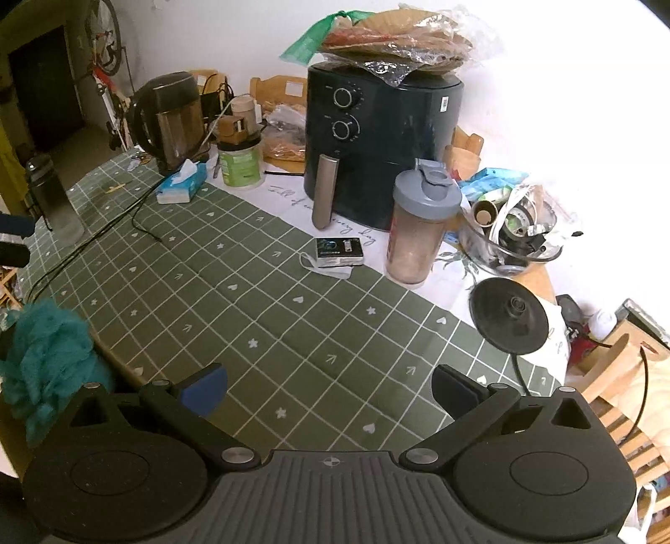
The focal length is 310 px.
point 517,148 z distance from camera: 0.55 m.
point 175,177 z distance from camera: 0.60 m.
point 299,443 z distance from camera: 0.32 m.
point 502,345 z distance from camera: 0.39 m.
